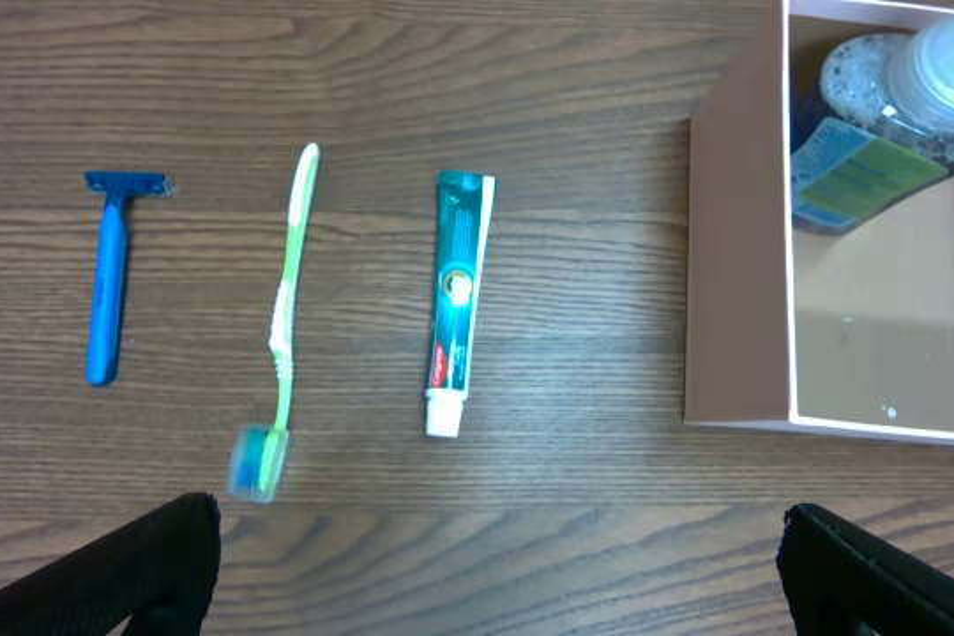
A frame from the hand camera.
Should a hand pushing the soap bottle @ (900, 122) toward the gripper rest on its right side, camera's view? yes
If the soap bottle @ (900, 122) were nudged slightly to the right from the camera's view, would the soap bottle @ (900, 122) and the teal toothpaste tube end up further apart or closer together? further apart
